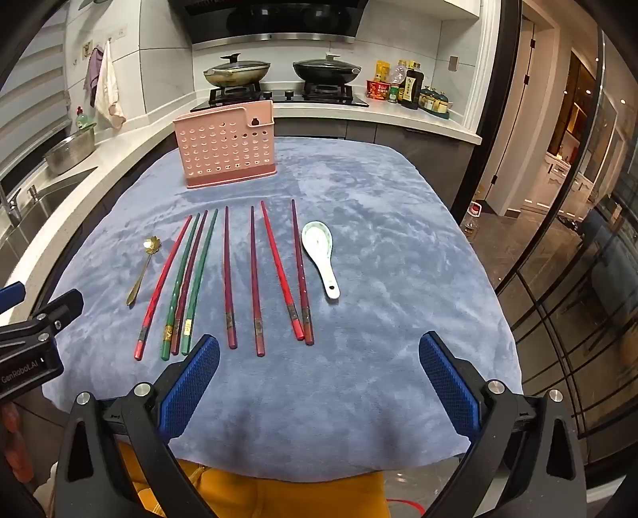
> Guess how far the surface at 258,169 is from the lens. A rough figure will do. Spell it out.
four hundred forty-five millimetres
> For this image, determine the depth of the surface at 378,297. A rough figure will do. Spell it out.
two hundred seventy-one millimetres
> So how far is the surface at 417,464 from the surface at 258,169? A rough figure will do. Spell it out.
five hundred ten millimetres
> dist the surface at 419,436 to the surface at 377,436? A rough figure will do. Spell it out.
forty millimetres
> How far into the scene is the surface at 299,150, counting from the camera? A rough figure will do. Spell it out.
five hundred fifty-two millimetres
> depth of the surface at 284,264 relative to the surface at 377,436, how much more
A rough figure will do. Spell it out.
one hundred twenty-eight millimetres
